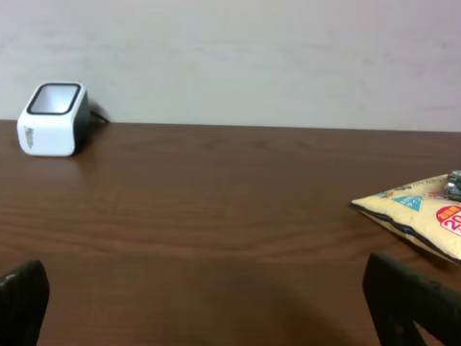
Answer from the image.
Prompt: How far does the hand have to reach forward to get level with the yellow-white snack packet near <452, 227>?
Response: Something like 0.176 meters.

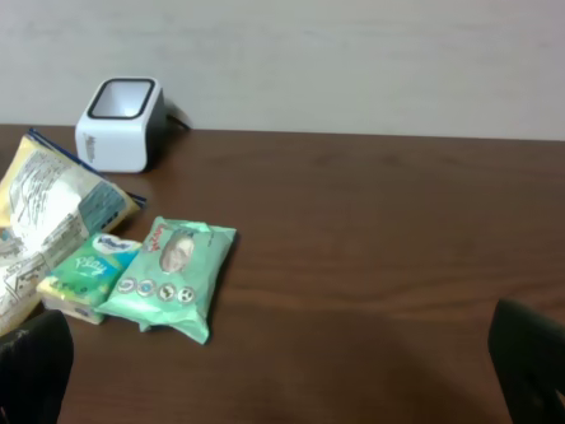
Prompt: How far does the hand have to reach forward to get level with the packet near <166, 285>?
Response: Something like 0.173 meters.

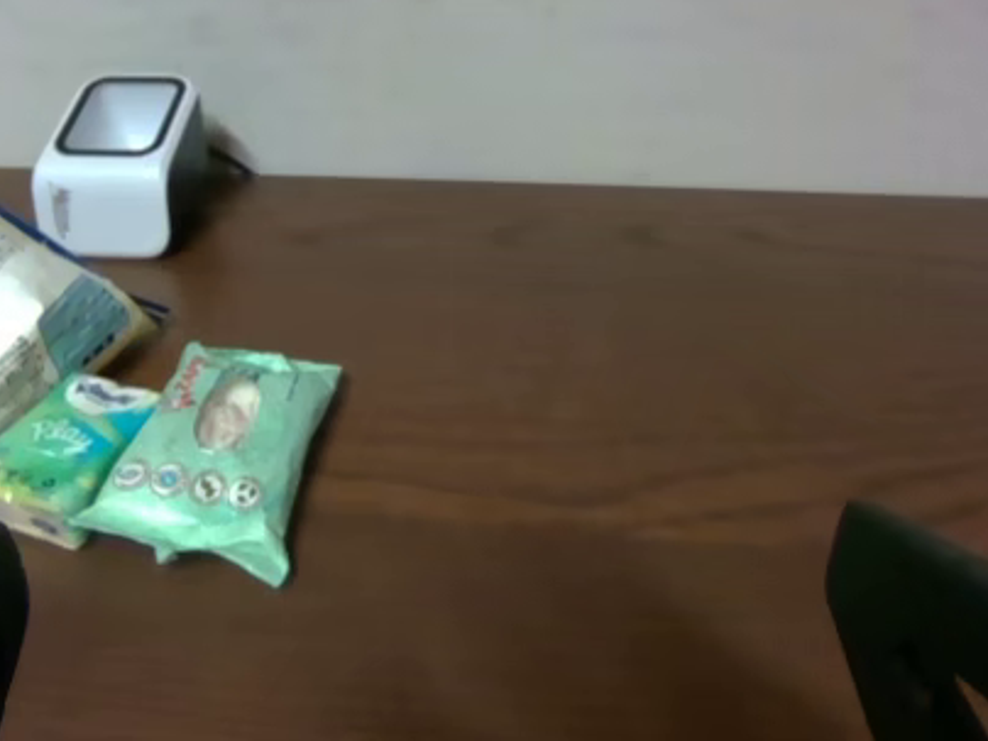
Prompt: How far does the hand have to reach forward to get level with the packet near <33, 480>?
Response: Something like 0.171 meters.

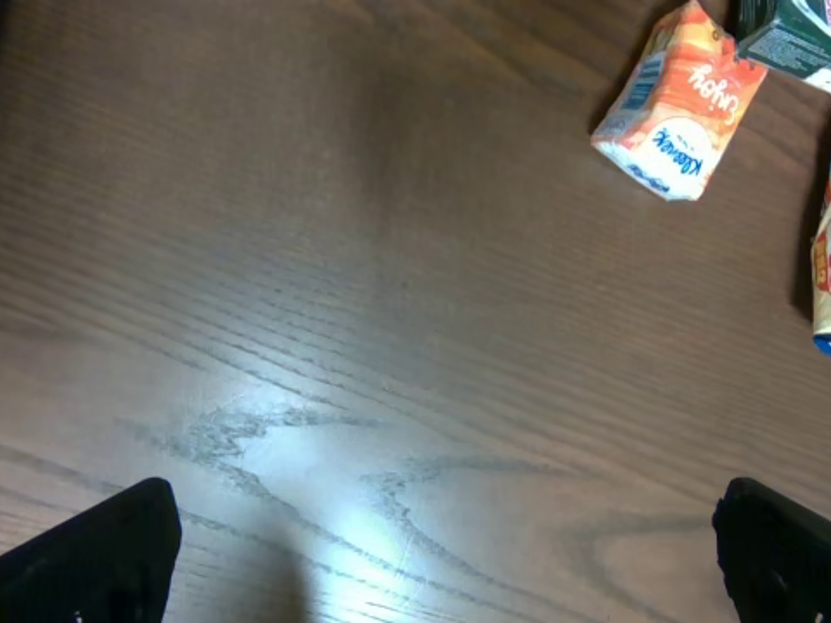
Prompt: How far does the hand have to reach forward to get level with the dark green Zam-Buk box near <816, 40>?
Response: Something like 0.194 meters.

